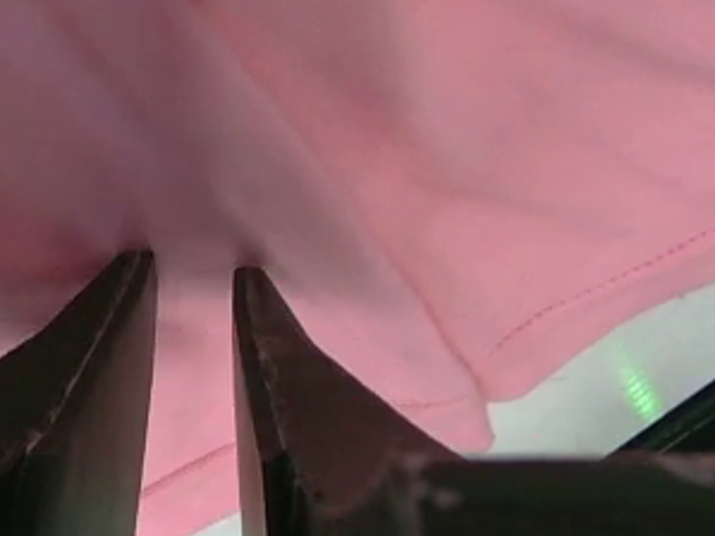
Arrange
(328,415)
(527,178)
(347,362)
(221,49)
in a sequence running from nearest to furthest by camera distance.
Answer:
1. (328,415)
2. (221,49)
3. (527,178)
4. (347,362)

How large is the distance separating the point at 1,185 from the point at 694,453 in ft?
0.72

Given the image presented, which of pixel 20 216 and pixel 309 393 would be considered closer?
pixel 309 393

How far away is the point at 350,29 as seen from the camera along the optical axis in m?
0.12

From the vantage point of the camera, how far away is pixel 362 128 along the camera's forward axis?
5.34 inches

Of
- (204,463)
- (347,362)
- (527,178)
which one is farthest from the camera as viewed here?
(204,463)

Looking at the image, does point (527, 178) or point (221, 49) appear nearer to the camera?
point (221, 49)

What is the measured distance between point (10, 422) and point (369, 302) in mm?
95

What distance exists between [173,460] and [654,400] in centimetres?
12.7

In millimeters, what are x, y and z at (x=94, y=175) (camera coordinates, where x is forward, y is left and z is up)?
(126, 36, 13)

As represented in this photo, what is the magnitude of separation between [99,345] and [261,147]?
1.59 inches

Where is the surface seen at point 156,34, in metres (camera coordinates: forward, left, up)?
(0.110, 0.024, 0.028)

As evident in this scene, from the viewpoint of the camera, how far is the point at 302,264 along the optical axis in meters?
0.16

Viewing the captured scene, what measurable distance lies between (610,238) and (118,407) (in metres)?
0.10

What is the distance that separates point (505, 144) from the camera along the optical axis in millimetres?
148

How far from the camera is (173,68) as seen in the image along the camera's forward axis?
0.376 ft

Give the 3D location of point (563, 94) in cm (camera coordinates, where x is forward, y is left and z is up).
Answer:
(14.3, -3.0, 2.6)

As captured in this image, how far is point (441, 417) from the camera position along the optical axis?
215 mm

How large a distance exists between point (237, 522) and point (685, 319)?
11.7 cm

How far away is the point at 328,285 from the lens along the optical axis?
0.16 metres

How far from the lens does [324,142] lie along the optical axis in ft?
0.45

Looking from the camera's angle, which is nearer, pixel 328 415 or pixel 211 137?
pixel 328 415

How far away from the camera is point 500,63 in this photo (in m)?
0.13
